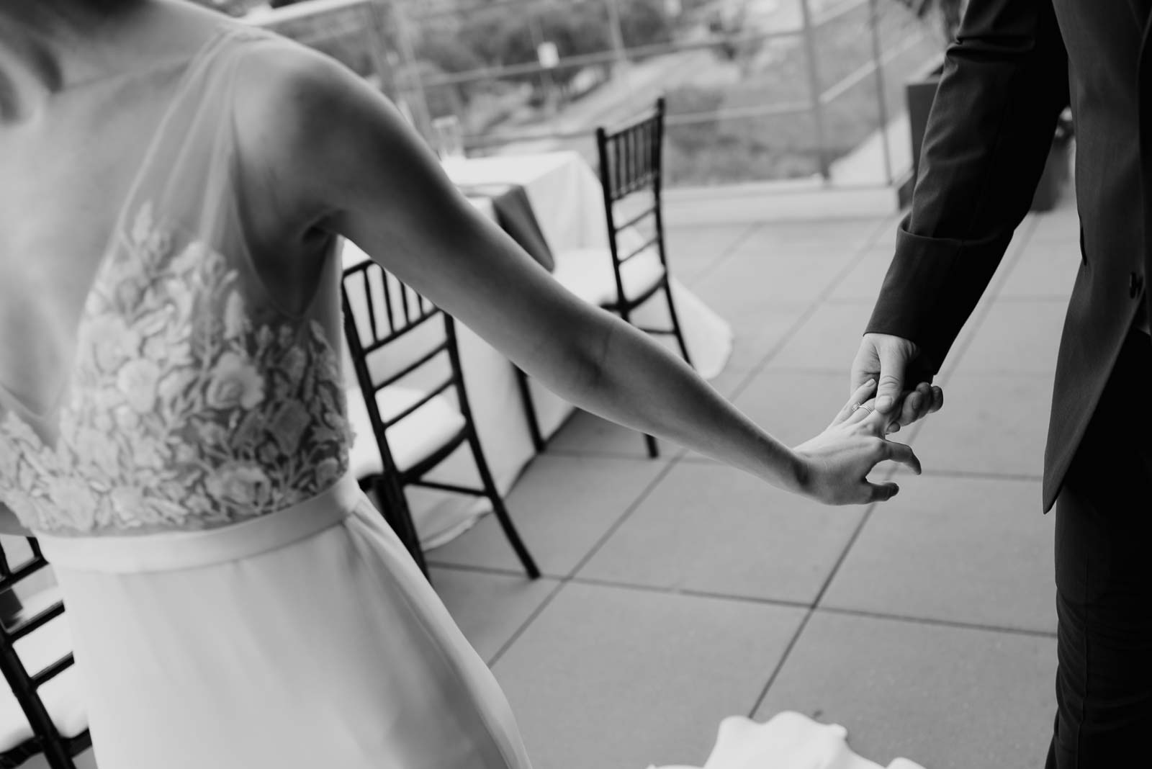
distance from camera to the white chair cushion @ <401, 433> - 4.71 meters
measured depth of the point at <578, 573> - 4.80 meters
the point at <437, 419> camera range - 4.78 meters
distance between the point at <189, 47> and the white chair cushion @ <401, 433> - 2.25 meters
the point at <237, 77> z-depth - 2.53 meters
